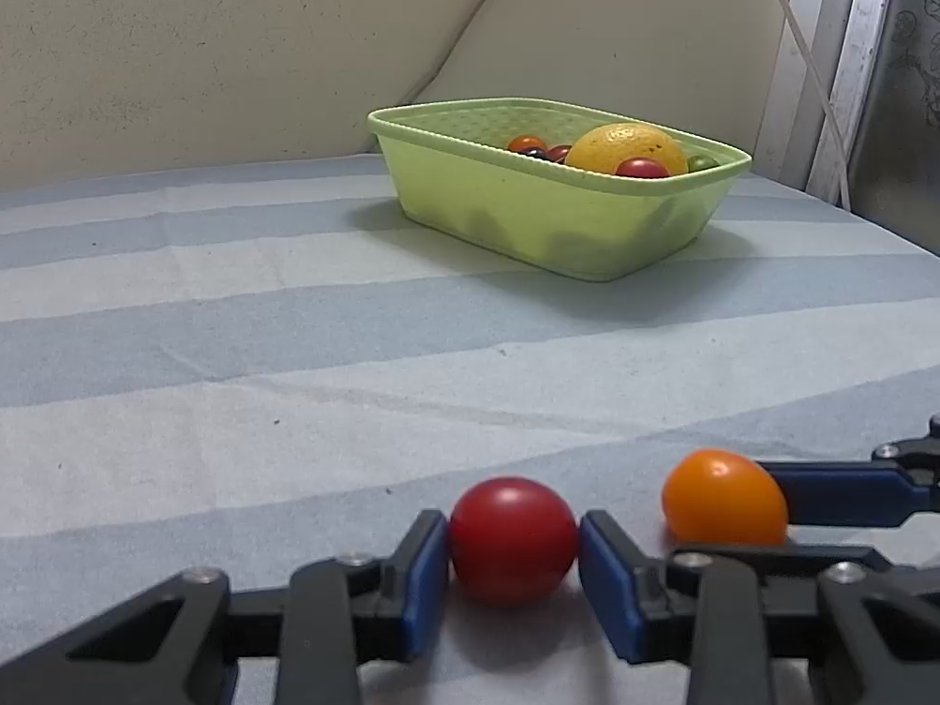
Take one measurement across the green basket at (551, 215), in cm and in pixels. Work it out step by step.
Real size ≈ 17.6 cm
Edge pixels: (377, 136), (705, 225)
Size in pixels = √((705 − 377)² + (225 − 136)²) = 340 px
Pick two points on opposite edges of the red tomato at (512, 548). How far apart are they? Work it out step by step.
Real size ≈ 2.9 cm
Edge pixels: (512, 477), (512, 606)
Size in pixels = 606 − 477 = 129 px
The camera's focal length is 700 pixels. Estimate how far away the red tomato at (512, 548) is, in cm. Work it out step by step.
Distance = focal length × real size / size in pixels = 700 × 2.9 / 129 = 15.7 cm
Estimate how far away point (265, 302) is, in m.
0.260
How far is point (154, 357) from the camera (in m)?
0.216
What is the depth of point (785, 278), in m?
0.353
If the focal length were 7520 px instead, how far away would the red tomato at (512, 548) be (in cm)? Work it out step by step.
Distance = focal length × real size / size in pixels = 7520 × 2.9 / 129 = 169.1 cm
